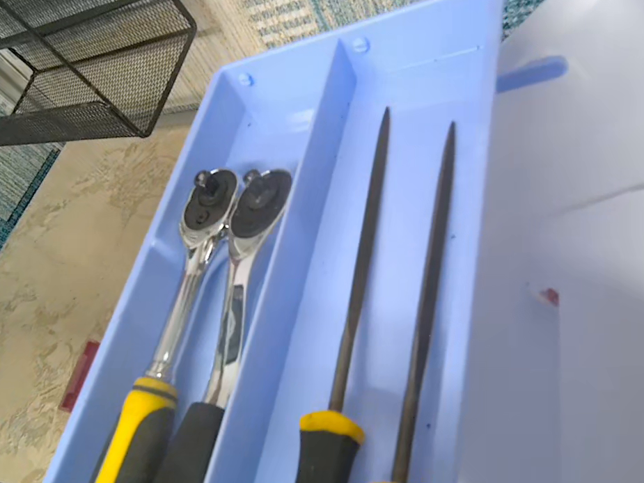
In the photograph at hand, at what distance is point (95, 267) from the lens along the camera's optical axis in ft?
1.62

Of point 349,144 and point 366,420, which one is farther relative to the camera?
point 349,144

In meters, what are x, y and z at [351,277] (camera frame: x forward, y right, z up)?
(0.161, 0.009, -0.012)

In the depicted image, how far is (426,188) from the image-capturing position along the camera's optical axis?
0.17 meters

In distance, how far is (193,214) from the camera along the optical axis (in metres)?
0.19

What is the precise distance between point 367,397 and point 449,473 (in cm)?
4.4

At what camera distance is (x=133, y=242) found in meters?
0.48

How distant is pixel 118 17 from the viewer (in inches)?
19.81

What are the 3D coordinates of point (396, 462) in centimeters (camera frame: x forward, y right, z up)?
(11.9, 1.9, -5.4)

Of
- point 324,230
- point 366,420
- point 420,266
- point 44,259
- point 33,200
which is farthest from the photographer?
point 33,200

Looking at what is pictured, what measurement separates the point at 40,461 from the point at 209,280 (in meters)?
0.33

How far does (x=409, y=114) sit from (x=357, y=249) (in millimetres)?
57

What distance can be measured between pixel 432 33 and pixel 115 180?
0.48 m

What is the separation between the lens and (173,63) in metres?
0.45

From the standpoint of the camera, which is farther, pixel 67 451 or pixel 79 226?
pixel 79 226

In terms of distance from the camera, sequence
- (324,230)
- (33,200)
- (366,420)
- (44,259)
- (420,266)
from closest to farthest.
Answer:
(366,420) < (420,266) < (324,230) < (44,259) < (33,200)

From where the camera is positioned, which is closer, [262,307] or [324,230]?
[262,307]

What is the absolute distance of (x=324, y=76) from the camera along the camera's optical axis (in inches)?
7.64

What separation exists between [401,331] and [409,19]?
4.44 inches

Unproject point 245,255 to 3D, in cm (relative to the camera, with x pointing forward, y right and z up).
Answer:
(17.3, -2.9, -0.6)

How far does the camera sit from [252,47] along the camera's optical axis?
495mm

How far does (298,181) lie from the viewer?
0.562ft

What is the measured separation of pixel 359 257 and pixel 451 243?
30 mm
